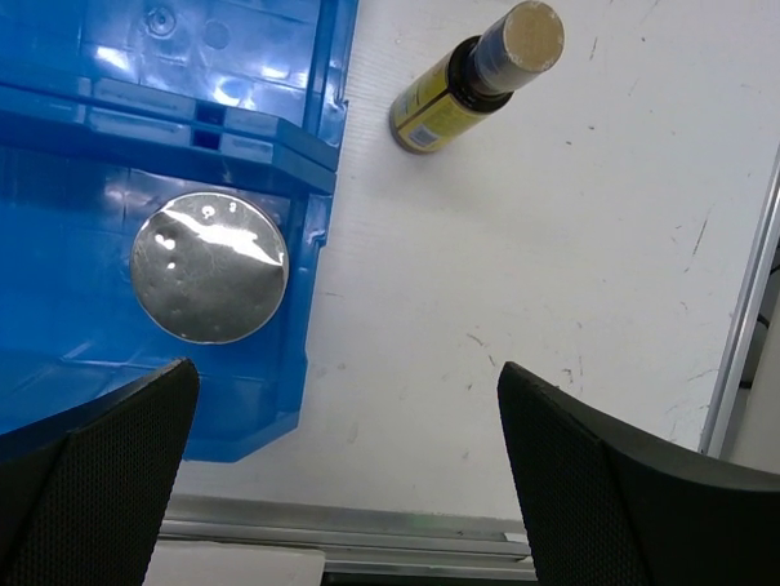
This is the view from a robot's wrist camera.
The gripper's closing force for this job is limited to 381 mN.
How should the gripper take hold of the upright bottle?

Grip it gently around its body and keep it upright.

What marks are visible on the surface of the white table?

Small dark scratches and scuffs

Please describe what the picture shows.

A gripper's two dark fingers are above a white surface that holds a blue plastic bin with a shiny round silver object inside and a bottle with a yellow and black label standing beside it.

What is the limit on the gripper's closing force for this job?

381 mN

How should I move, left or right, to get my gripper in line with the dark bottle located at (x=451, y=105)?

Right, I think.

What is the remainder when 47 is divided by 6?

5

